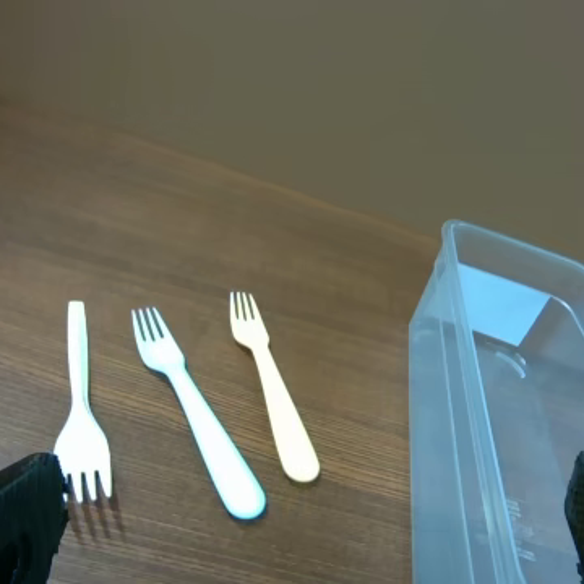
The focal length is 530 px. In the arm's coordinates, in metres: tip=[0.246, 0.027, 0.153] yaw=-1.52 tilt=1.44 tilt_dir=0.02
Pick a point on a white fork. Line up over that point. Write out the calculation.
White fork: pixel (240, 492)
Where the gripper would land: below the picture
Gap right in the picture: about 0.007 m
Gap up in the picture: about 0.108 m
Picture right, in the arm's axes = (cos(yaw), sin(yaw)) = (cos(-1.52), sin(-1.52)) = (0.051, -0.999)
Picture up, in the arm's axes = (-sin(yaw), cos(yaw)) = (0.999, 0.051)
Move = gap right * picture right + gap up * picture up = 0.007 * (0.051, -0.999) + 0.108 * (0.999, 0.051) = (0.108, -0.001) m
Target = tip + move = (0.246, 0.027) + (0.108, -0.001) = (0.354, 0.026) m
Length of the move = sqrt(0.108^2 + (-0.001)^2) = 0.108 m
Lined up before the move (within 0.02 m)? 0.108 >= 0.02, so no
